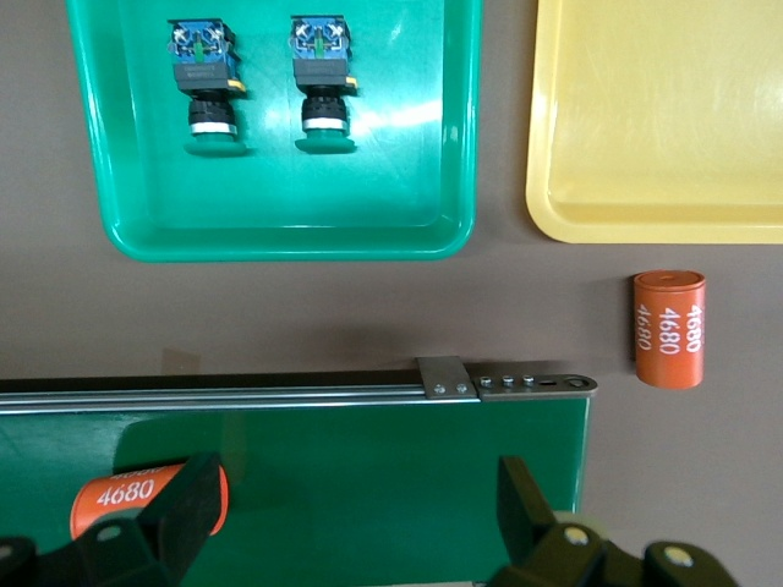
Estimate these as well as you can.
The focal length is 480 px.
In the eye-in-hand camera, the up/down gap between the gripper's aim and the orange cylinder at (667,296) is 0.039 m up.
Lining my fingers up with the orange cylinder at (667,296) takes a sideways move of 0.204 m to the right.
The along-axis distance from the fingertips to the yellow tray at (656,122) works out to 0.184 m.
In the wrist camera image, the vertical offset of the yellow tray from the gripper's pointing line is 0.161 m up.
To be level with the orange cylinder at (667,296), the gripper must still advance 0.170 m.
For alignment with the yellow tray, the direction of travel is right.
